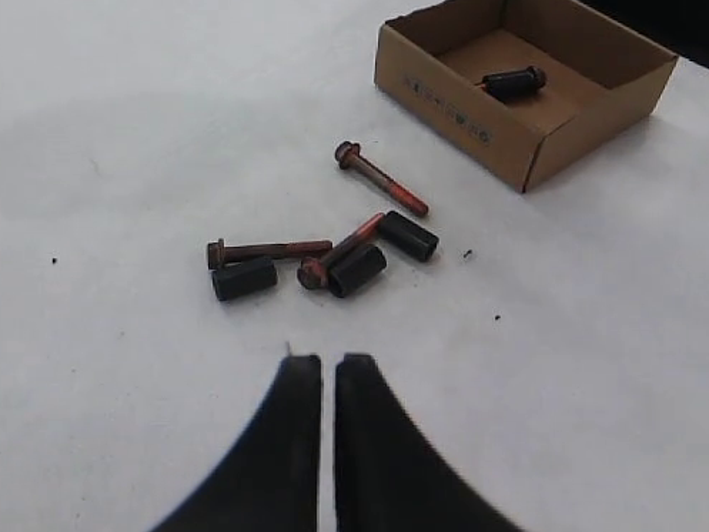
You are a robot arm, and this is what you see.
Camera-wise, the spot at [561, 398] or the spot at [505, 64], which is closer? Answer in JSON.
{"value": "spot at [561, 398]"}
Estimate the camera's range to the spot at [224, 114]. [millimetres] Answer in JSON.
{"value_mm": 489}
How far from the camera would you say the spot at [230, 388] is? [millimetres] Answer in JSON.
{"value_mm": 351}
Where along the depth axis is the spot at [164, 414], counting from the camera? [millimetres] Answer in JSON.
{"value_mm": 339}
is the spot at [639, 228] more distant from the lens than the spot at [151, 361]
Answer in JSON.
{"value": true}
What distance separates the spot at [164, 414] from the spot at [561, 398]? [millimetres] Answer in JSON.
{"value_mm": 199}
